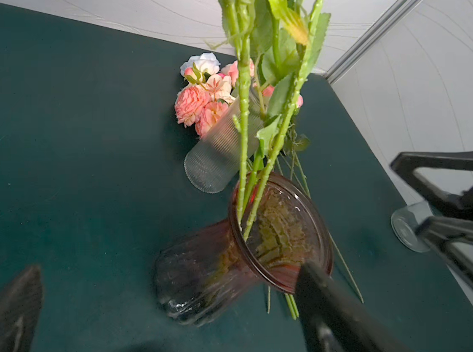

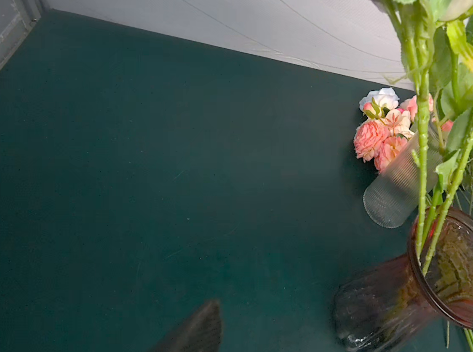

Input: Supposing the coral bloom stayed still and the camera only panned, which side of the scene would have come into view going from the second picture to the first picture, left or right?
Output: right
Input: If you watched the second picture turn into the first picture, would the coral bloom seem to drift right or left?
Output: left
